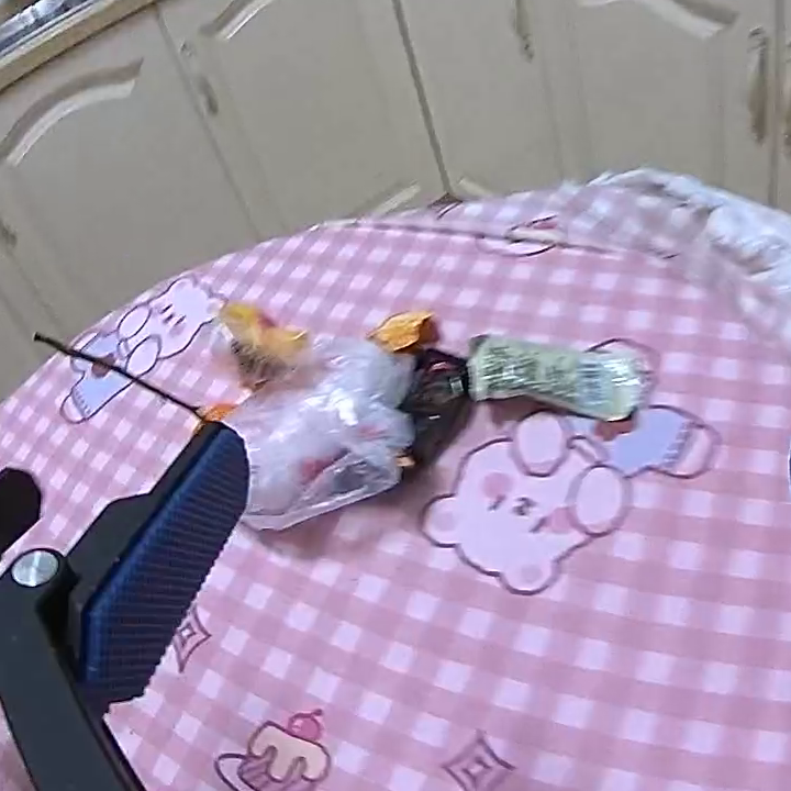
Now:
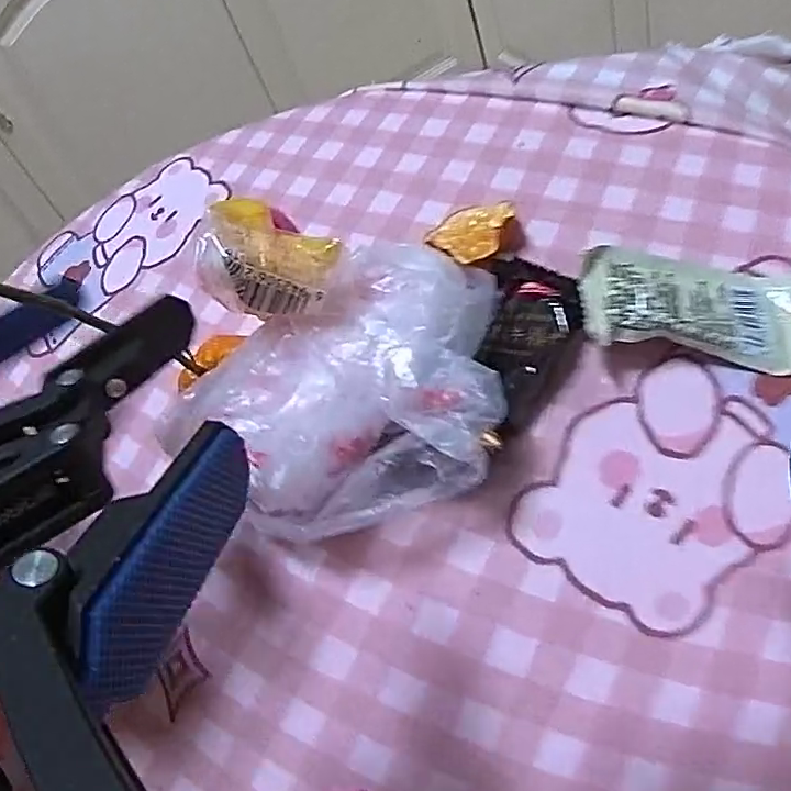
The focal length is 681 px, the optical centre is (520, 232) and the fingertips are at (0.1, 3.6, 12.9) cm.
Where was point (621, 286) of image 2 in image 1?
[494, 360]
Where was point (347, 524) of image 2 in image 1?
[309, 513]
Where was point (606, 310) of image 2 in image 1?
[484, 377]
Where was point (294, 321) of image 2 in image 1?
[277, 385]
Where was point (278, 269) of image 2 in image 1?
[266, 349]
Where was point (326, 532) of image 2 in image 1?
[295, 520]
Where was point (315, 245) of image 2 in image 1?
[291, 334]
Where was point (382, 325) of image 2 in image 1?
[334, 387]
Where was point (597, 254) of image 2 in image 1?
[480, 341]
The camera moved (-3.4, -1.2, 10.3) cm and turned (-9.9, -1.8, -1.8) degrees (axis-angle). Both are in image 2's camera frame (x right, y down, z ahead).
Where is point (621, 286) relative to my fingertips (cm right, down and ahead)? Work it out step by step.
Match in image 1: (494, 360)
Lens distortion: small
Corrected for the turn = (494, 360) rotated by (9.9, 1.8, 1.8) degrees = (514, 240)
Disparity in x = 514 − 621 = -107 px
Pixels from centre = 514 − 520 = -6 px
Depth = (focal length × move right − pixels from centre × move ahead) / disparity = (681 × (-3.4) − (-6) × 10.3) / (-107) = (-2315.4 − (-61.8)) / (-107) = -2253.6 / (-107) = 21.1 cm
Right of the camera = (x − centre x) × depth / focal length = (621 − 520) × 21.1 / 681 = 3.1 cm
Down from the camera = (y − centre y) × depth / focal length = (286 − 232) × 21.1 / 681 = 1.7 cm
Offset = (right, down, depth) − fingertips = (3.1, 1.7, 21.1) − (0.1, 3.6, 12.9) = (3.0, -1.9, 8.2) cm
Would the fingertips close on that exact spot? no
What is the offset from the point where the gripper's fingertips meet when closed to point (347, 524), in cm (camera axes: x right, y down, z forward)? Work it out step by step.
Match in image 1: (309, 513)
Lens distortion: too large to triangulate
Depth by eye ≈ 17.2 cm
Right of the camera ≈ -4.8 cm
Down from the camera ≈ 8.1 cm
Offset = (right, down, depth) − fingertips = (-4.8, 8.1, 17.2) − (0.1, 3.6, 12.9) = (-4.9, 4.5, 4.3) cm
Would the fingertips close on that exact spot? no
